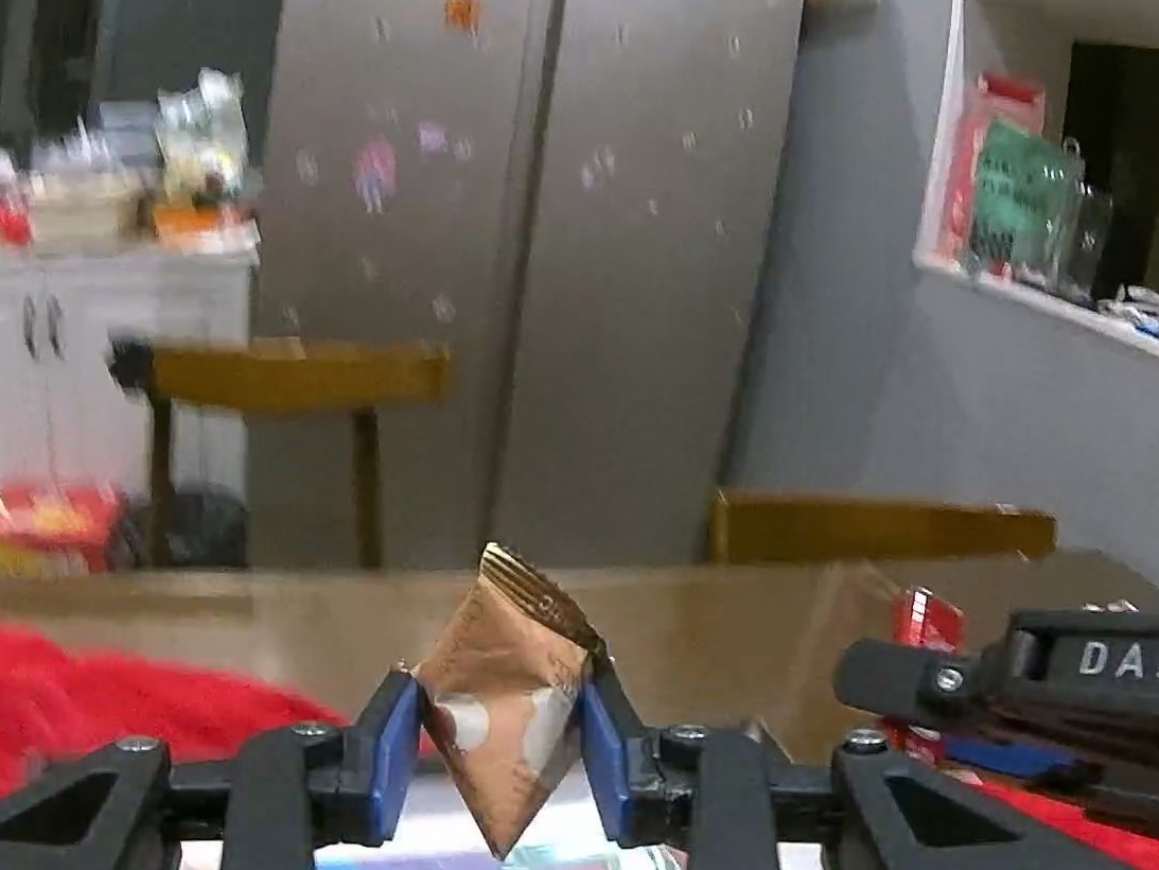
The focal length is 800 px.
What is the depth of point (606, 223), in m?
1.328
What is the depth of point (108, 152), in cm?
146.4
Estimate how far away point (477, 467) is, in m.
1.469
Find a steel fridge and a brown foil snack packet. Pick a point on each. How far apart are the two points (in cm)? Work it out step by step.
Steel fridge: at (534, 69), depth ≈ 117.8 cm
Brown foil snack packet: at (499, 677), depth ≈ 14.2 cm
Offset in the image plane ≈ 76.4 cm
Depth offset = 117.8 - 14.2 = 103.6 cm
Distance = sqrt(offset in the image plane^2 + depth offset^2) = sqrt(76.4^2 + 103.6^2) = 128.7 cm
